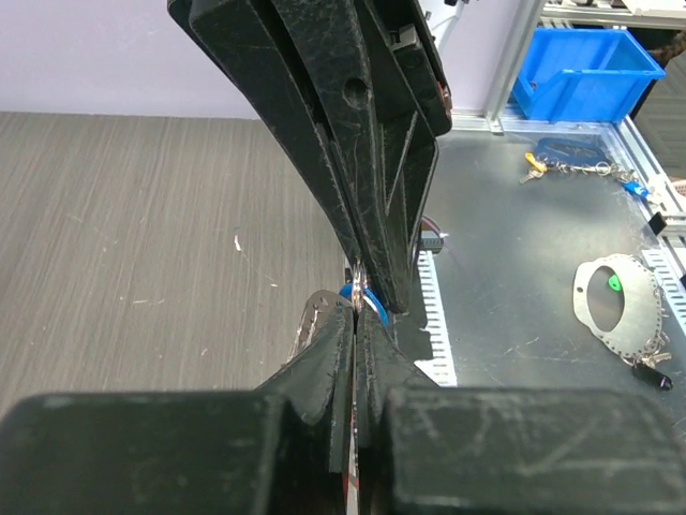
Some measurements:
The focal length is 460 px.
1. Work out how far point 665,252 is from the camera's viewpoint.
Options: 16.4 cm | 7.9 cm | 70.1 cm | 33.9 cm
70.1 cm
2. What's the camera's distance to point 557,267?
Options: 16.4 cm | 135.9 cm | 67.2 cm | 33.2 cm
67.2 cm
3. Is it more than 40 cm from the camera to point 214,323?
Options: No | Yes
Yes
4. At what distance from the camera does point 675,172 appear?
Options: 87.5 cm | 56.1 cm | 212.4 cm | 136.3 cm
212.4 cm
